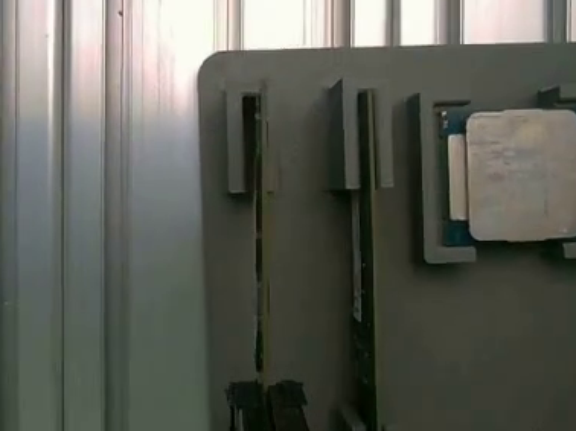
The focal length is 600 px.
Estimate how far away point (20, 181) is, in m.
0.214
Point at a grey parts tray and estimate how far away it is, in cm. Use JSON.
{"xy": [509, 346], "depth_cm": 21.0}
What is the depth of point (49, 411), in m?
0.214
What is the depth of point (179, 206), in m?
0.214
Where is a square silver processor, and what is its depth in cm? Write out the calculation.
Location: (529, 156)
Endpoints: (528, 110), (528, 241)
Size in the image = 241 − 110 = 131 px
Real size ≈ 4.3 cm
Distance = focal length × real size ÷ size in the image = 600 × 4.3 ÷ 131 = 19.7 cm
